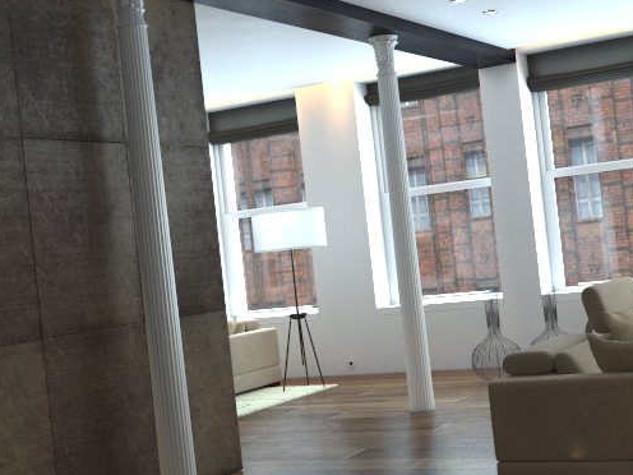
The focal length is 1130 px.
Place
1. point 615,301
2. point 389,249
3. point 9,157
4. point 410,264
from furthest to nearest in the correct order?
point 389,249 → point 410,264 → point 615,301 → point 9,157

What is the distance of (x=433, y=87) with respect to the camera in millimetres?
11309

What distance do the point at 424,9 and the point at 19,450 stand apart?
4460 millimetres

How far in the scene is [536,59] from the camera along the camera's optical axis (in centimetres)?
1081

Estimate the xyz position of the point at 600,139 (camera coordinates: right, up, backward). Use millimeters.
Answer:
(2704, 931, -10598)

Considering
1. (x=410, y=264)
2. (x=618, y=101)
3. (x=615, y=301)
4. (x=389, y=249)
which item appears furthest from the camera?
(x=389, y=249)

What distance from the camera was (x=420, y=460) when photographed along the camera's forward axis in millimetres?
6664

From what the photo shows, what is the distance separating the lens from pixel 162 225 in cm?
616

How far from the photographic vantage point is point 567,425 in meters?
5.07

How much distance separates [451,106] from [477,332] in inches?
90.9

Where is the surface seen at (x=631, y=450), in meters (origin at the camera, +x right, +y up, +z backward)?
(1.39, -0.94, -4.92)

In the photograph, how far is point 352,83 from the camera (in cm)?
1156

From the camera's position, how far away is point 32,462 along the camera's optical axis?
18.5 feet

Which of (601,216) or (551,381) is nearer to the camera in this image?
(551,381)

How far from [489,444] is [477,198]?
4699 mm

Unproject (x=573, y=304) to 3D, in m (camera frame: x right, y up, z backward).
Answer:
(2.40, -0.63, -10.42)

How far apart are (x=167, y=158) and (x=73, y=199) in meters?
0.84

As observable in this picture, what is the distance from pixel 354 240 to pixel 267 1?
4.73m

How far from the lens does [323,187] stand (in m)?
11.8

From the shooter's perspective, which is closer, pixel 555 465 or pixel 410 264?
pixel 555 465

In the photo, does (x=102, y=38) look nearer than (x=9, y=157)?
No

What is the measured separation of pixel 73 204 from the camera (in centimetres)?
604

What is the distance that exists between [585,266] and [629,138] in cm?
129
